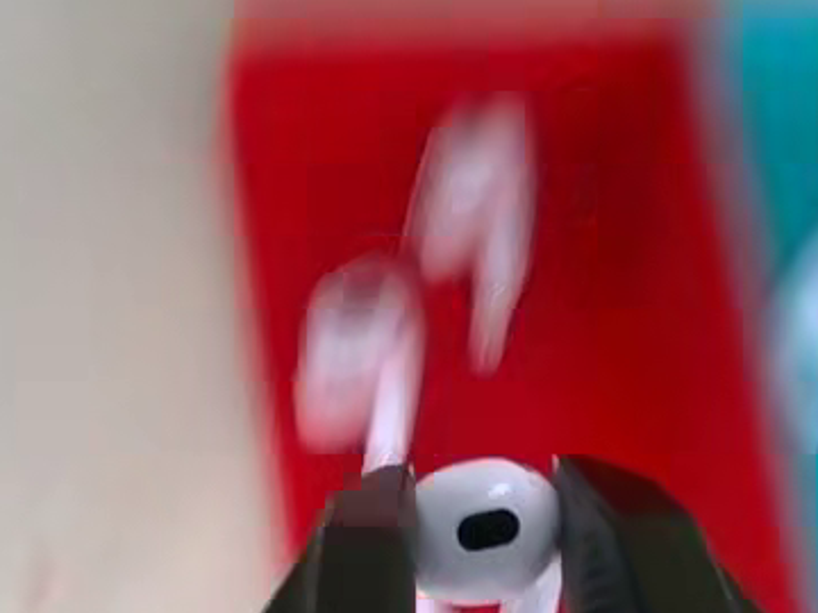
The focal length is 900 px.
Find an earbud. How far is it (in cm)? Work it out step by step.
Position in the image: (469, 223)
Endpoints: (407, 227), (529, 237)
Size in pixels = √((529 − 407)² + (237 − 227)²) = 122 px
Actual size ≈ 2.2 cm
Distance = focal length × actual size / size in pixels = 900 × 2.2 / 122 = 16.2 cm
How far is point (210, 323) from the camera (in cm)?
15.7
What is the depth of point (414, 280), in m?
0.164
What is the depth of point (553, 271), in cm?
16.5
